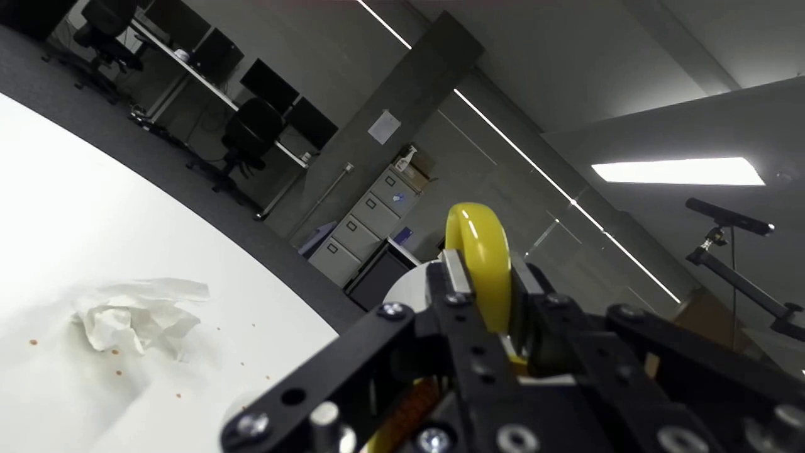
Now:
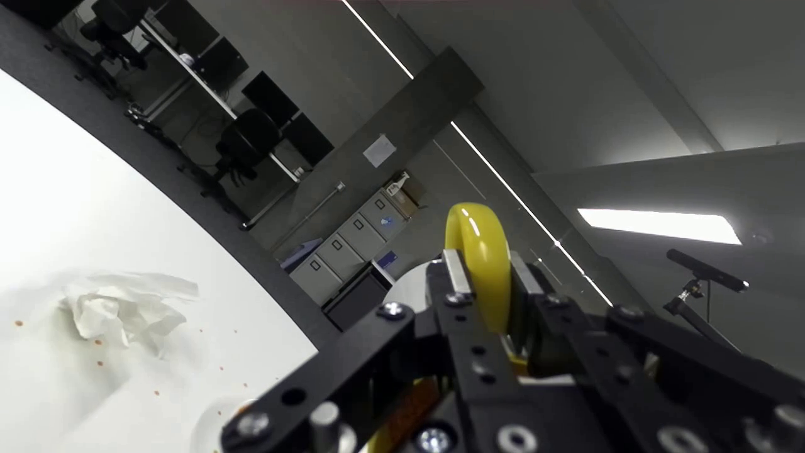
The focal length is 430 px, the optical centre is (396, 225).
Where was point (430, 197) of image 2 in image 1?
[440, 169]
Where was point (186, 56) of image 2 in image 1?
[181, 52]
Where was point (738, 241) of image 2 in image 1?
[761, 182]
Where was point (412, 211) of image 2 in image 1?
[423, 185]
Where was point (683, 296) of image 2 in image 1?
[705, 245]
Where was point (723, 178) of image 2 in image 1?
[742, 118]
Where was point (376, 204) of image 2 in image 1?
[386, 182]
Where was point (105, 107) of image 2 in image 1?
[109, 113]
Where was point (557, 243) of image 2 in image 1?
[573, 201]
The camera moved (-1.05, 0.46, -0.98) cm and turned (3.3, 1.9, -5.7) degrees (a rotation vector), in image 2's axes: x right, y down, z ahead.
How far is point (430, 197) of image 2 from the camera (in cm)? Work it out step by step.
Same point in image 1: (440, 169)
Lens distortion: small
With the camera's turn undone = (440, 169) rotated by (-3.3, -1.9, 5.7) degrees = (430, 198)
Parallax in y = 198 - 197 = 1 px, too small to triangulate
Depth by eye ≈ 484.8 cm
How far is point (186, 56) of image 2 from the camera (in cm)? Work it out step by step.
Same point in image 1: (181, 52)
Lens distortion: small
With the camera's turn undone = (181, 52) rotated by (-3.3, -1.9, 5.7) degrees = (185, 57)
Parallax in x = 185 - 186 = -1 px, too small to triangulate
Depth by eye ≈ 416.2 cm
